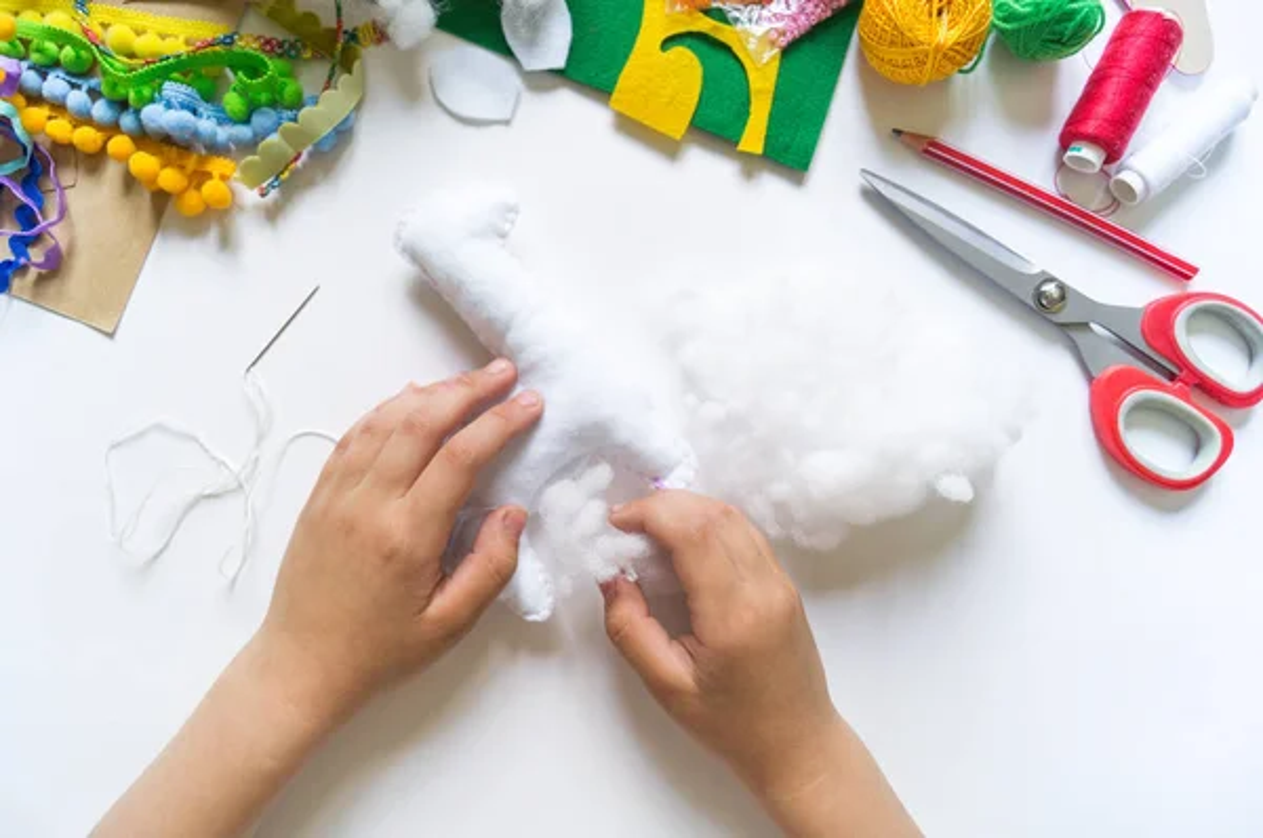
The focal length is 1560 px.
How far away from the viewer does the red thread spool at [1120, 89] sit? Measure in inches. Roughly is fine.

29

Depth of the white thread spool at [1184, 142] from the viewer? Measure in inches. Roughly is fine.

29

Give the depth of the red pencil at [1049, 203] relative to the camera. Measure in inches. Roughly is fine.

30

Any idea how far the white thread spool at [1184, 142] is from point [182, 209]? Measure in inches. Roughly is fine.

19

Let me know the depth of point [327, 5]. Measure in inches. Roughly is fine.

30

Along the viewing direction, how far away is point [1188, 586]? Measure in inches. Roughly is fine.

30

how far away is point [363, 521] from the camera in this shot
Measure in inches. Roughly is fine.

28

